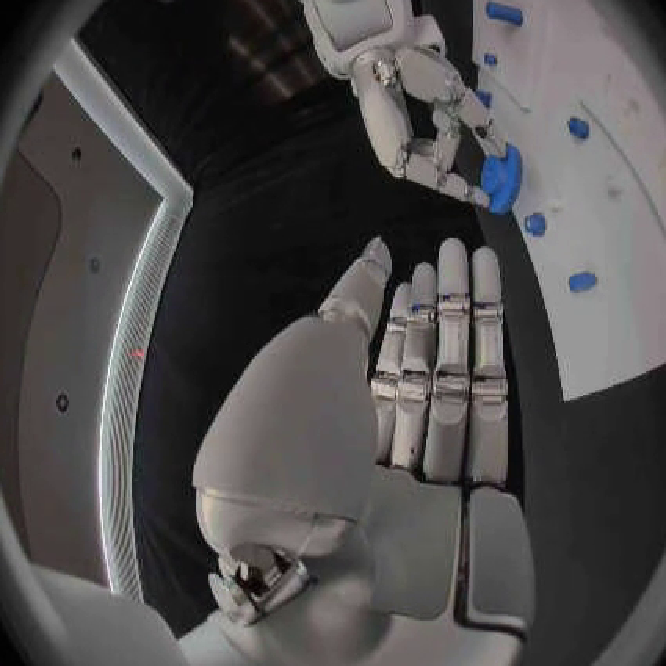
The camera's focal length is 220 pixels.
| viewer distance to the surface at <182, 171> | 136.6 cm |
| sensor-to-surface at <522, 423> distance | 22.3 cm |
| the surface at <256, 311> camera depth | 80.6 cm |
